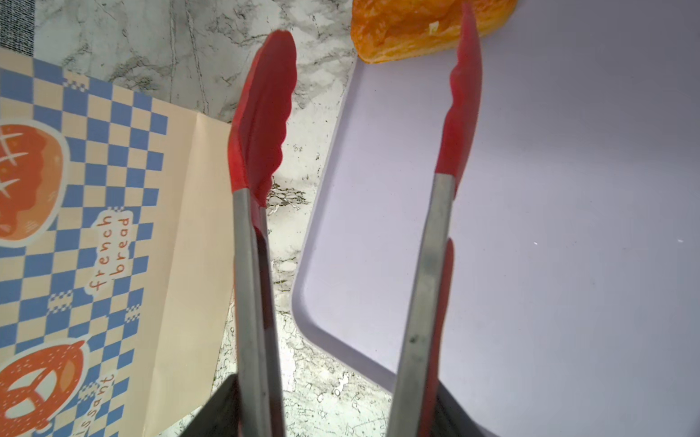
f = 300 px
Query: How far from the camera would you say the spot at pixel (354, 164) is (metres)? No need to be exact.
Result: Around 0.25 m.
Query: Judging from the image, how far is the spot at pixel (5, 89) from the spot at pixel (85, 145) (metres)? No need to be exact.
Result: Around 0.04 m.
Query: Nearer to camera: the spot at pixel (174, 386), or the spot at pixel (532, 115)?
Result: The spot at pixel (532, 115).
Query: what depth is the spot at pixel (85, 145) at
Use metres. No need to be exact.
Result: Around 0.17 m.
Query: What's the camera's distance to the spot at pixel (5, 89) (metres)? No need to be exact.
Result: Around 0.13 m.
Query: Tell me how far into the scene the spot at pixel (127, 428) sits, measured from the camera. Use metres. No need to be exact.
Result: Around 0.24 m.
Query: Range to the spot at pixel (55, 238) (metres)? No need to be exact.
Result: Around 0.16 m.
